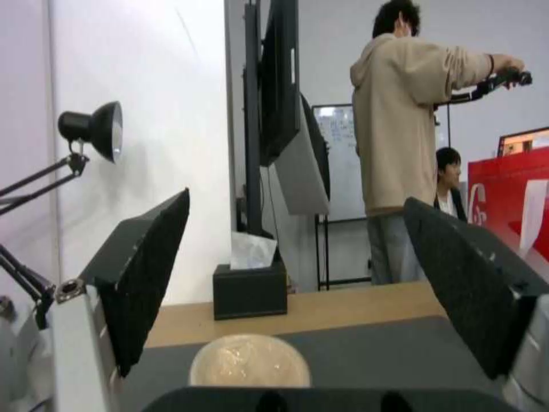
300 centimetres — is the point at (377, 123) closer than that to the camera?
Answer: yes
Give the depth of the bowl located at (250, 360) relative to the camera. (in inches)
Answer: 17.3 inches
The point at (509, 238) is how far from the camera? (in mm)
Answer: 487 millimetres
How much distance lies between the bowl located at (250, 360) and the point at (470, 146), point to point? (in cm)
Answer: 377.7 centimetres
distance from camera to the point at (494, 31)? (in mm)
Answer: 3285 millimetres
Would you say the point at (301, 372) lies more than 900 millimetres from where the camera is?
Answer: no
